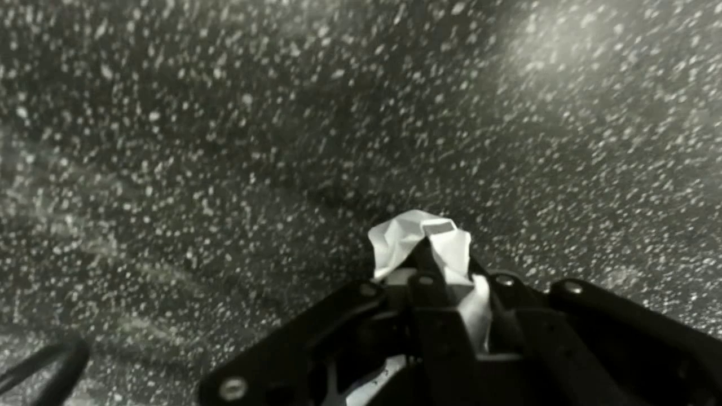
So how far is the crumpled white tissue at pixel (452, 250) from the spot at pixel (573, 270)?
7.9 centimetres

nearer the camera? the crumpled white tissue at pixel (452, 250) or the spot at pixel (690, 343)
the spot at pixel (690, 343)

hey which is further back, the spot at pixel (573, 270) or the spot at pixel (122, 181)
the spot at pixel (573, 270)

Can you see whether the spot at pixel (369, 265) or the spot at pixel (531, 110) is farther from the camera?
the spot at pixel (369, 265)

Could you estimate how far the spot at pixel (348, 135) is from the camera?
15.5 centimetres

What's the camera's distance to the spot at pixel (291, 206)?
16.6 centimetres

